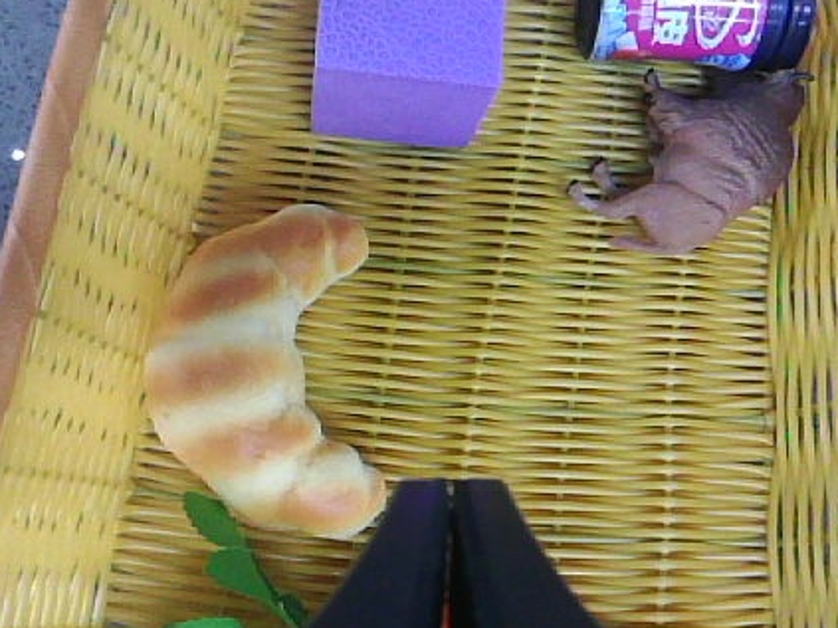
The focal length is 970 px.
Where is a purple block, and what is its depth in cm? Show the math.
Location: (409, 44)
Endpoints: (320, 17), (502, 30)
Apparent size = √((502 - 320)² + (30 - 17)²) = 182 px
True size ≈ 5.9 cm
Distance = focal length · true size / apparent size = 970 · 5.9 / 182 = 31.4 cm
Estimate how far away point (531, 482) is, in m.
0.336
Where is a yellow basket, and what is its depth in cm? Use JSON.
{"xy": [735, 434], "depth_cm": 34.6}
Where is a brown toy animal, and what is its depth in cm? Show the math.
Location: (722, 147)
Endpoints: (632, 248), (753, 74)
Apparent size = √((753 - 632)² + (248 - 74)²) = 212 px
True size ≈ 8.0 cm
Distance = focal length · true size / apparent size = 970 · 8.0 / 212 = 36.6 cm
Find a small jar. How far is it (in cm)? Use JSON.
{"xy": [718, 0], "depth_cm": 34.9}
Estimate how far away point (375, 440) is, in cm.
33.3
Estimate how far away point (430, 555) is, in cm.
9.2
